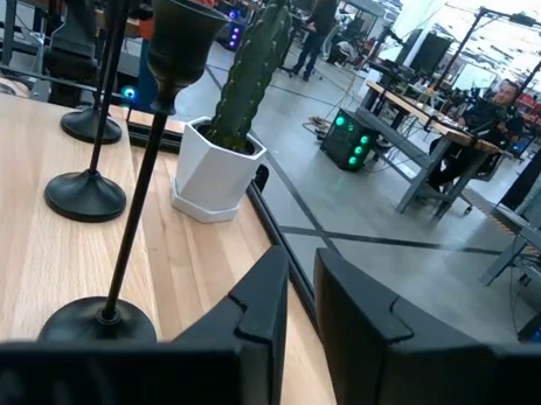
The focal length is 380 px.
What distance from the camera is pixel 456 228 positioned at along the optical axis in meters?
3.73

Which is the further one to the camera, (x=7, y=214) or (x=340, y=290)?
(x=7, y=214)

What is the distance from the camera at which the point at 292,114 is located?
4.78 meters

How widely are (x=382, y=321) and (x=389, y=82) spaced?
3872 mm

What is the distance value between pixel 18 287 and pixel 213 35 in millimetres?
212

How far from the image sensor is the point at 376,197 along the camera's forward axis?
353.1cm

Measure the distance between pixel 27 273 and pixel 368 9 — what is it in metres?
5.13

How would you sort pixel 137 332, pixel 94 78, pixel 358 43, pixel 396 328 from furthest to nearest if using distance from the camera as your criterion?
pixel 358 43, pixel 94 78, pixel 137 332, pixel 396 328

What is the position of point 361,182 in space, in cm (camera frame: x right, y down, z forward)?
(88.5, -19.4, 368.9)

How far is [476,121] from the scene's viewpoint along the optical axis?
133.12 inches

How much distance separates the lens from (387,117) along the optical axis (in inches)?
147.46

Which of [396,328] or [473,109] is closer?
[396,328]

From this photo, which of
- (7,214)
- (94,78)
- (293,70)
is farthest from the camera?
(293,70)

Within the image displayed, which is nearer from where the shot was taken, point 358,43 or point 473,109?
point 473,109

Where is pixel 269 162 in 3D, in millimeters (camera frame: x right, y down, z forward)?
(-11, -339, 3232)

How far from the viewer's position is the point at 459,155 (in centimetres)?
344.6

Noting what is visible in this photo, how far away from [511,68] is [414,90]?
0.86 m

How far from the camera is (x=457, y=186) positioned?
3.52 metres

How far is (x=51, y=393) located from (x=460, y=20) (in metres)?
4.77

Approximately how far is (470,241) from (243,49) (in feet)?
11.99

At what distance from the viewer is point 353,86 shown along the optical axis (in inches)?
195.30

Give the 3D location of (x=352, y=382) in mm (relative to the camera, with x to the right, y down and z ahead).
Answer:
(16, 36, 75)

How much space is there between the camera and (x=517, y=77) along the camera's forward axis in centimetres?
338.5
